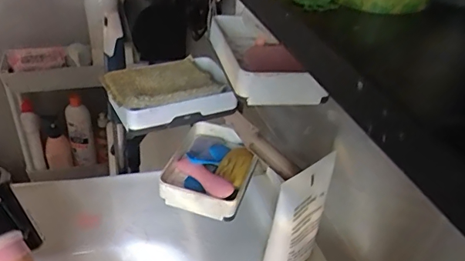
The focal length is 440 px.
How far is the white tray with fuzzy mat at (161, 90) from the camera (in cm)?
48.1
